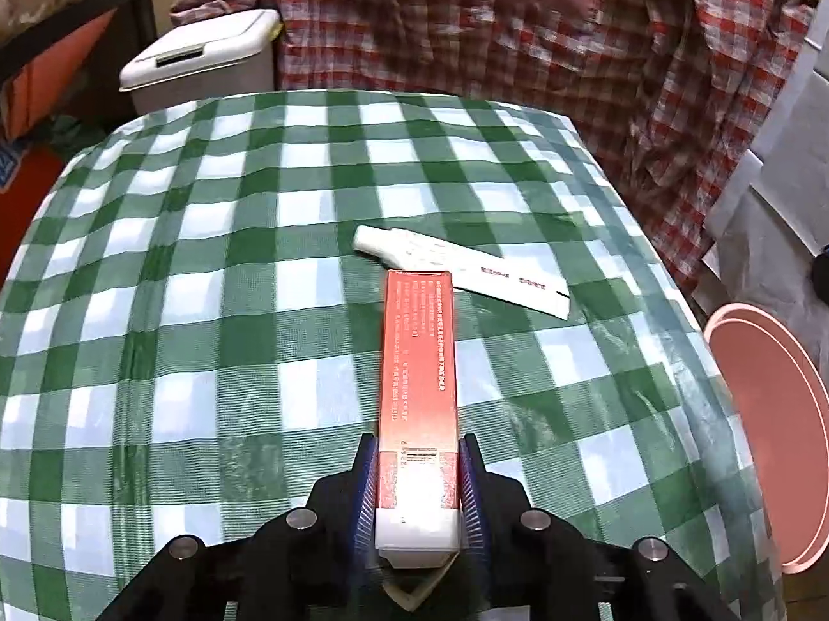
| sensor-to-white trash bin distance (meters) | 0.31 |
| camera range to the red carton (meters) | 0.11 |
